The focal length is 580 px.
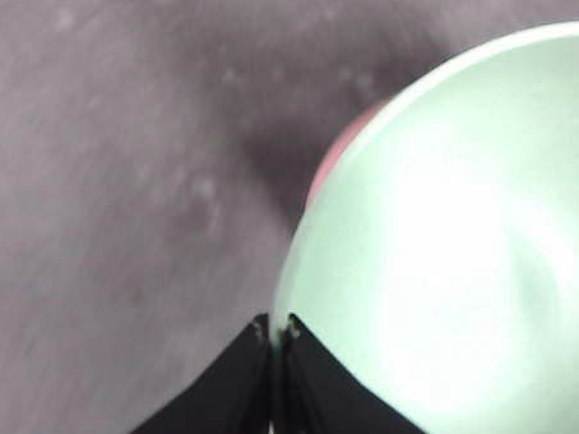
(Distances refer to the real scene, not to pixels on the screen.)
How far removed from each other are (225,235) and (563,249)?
9.29 inches

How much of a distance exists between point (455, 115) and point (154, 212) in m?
0.265

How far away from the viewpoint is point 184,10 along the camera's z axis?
15.51 inches

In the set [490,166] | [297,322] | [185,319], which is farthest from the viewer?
[185,319]

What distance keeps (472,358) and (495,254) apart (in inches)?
1.16

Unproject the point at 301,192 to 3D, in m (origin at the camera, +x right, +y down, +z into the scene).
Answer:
(0.008, -0.016, 0.371)

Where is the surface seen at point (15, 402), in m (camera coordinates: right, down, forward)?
(-0.169, 0.115, 0.357)

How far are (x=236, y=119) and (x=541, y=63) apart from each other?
268mm

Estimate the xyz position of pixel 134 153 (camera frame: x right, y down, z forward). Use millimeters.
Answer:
(-102, -42, 379)

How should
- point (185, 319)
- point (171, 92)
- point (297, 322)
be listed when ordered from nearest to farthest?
point (297, 322) < point (185, 319) < point (171, 92)

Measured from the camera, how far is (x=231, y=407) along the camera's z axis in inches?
3.49

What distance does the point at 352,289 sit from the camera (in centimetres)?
15.0

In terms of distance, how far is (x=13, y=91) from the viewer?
391mm

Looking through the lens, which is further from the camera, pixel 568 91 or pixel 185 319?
pixel 185 319

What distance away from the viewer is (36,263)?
37.0 cm

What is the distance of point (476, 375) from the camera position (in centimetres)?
16.2

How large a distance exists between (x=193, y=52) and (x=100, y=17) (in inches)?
2.79

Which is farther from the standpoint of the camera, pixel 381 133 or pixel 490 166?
pixel 490 166

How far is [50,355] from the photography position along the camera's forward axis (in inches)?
14.19

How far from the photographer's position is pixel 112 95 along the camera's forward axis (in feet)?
1.269

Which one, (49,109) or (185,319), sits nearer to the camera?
(185,319)

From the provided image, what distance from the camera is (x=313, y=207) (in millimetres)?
130

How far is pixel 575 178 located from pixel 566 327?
0.042 m
